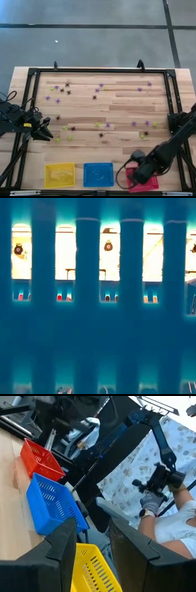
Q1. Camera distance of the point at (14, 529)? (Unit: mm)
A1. 313

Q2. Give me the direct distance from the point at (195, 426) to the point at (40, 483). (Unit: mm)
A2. 2549

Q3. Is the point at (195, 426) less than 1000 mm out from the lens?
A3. No.

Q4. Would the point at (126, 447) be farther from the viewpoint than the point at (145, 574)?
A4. Yes.

